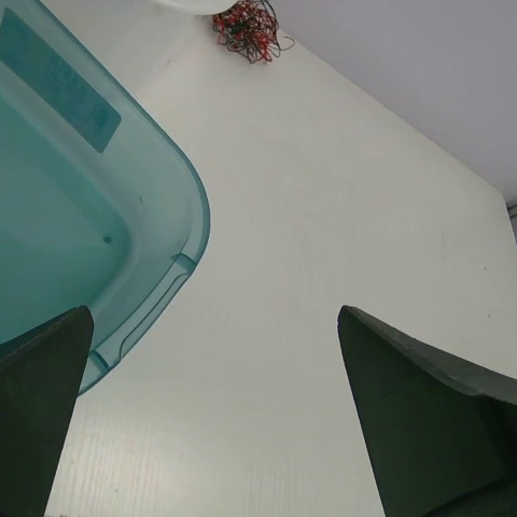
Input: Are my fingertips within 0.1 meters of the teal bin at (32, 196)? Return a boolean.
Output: False
